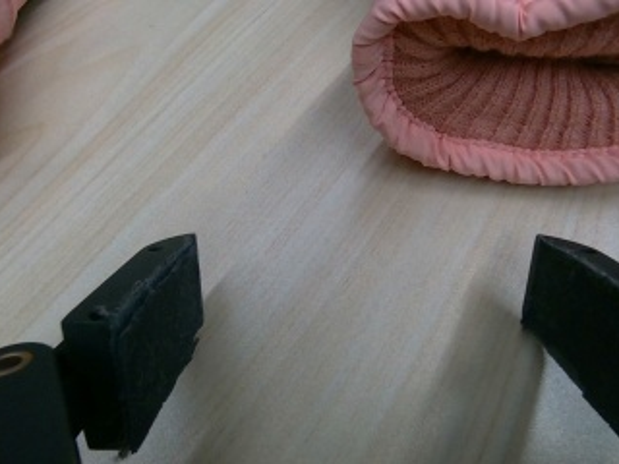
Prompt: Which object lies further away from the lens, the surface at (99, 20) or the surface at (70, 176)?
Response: the surface at (99, 20)

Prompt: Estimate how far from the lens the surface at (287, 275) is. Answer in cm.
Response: 11.0 centimeters

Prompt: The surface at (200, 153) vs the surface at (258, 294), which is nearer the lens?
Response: the surface at (258, 294)

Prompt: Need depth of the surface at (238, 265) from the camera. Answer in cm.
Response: 11.2 centimeters

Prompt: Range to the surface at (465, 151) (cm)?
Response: 11.1 centimeters

